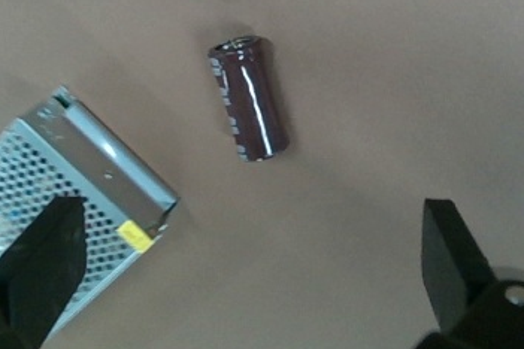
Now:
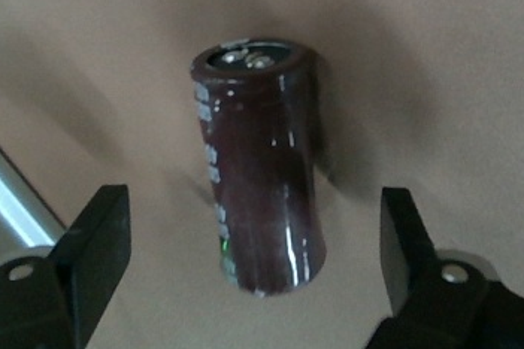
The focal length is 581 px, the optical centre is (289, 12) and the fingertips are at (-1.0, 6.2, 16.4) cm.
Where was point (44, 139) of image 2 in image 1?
[131, 115]
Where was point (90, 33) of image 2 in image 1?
[152, 52]
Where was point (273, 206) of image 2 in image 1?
[257, 111]
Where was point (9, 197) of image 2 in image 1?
[116, 151]
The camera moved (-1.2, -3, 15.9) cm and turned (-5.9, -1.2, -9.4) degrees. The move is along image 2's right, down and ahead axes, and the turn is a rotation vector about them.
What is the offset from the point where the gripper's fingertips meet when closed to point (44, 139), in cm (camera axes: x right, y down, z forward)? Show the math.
In image 1: (131, 115)
Lens distortion: small
With the camera's turn undone = (131, 115) rotated by (5.9, 1.2, 9.4) degrees = (136, 28)
Disparity in y = 28 − 139 = -111 px
Pixels from centre = 28 − 12 = 16 px
Depth = (focal length × move down − pixels from centre × move ahead) / disparity = (581 × (-3) − 16 × 15.9) / (-111) = (-1743 − 254.4) / (-111) = -1997.4 / (-111) = 18.0 cm
Right of the camera = (x − centre x) × depth / focal length = (44 − 289) × 18.0 / 581 = -7.6 cm
Down from the camera = (y − centre y) × depth / focal length = (139 − 12) × 18.0 / 581 = 3.9 cm
Offset = (right, down, depth) − fingertips = (-7.6, 3.9, 18.0) − (-1.0, 6.2, 16.4) = (-6.6, -2.3, 1.6) cm
Would the fingertips close on that exact spot? no
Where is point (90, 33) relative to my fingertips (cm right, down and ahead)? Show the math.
In image 1: (152, 52)
Lens distortion: small
With the camera's turn undone = (152, 52) rotated by (5.9, 1.2, 9.4) degrees = (165, -29)
Disparity in x = 165 − 90 = 75 px
Pixels from centre = 165 − 289 = -124 px
Depth = (focal length × move right − pixels from centre × move ahead) / disparity = (581 × (-1.2) − (-124) × 15.9) / 75 = (-697.2 − (-1971.6)) / 75 = 1274.4 / 75 = 17.0 cm
Right of the camera = (x − centre x) × depth / focal length = (90 − 289) × 17.0 / 581 = -5.8 cm
Down from the camera = (y − centre y) × depth / focal length = (33 − 12) × 17.0 / 581 = 0.6 cm
Offset = (right, down, depth) − fingertips = (-5.8, 0.6, 17.0) − (-1.0, 6.2, 16.4) = (-4.8, -5.6, 0.6) cm
Would the fingertips close on that exact spot? no
